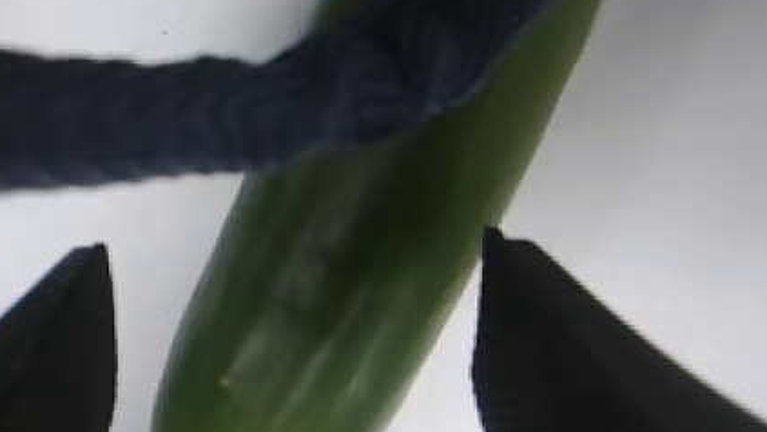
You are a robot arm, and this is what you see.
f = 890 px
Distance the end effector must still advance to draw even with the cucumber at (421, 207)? 2.1 cm
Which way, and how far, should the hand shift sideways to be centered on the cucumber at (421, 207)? Right by 2.0 cm
